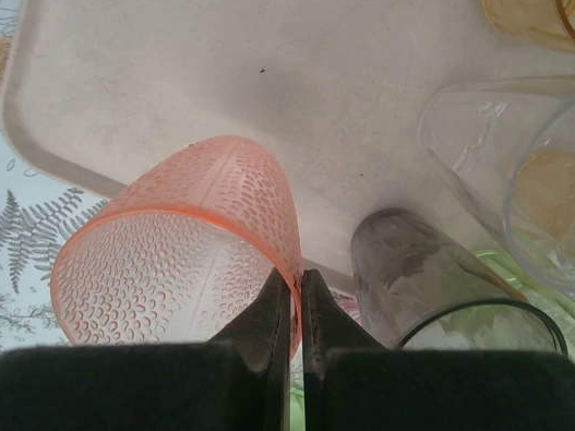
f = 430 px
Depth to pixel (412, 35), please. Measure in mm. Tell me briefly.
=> The camera is 258 mm from pixel (412, 35).
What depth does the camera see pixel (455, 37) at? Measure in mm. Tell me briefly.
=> Around 259 mm.
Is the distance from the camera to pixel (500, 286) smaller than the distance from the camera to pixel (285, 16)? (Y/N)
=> Y
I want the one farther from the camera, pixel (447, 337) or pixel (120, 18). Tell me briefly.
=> Pixel (120, 18) is further.
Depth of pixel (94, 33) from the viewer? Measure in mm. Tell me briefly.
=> Maybe 251 mm.
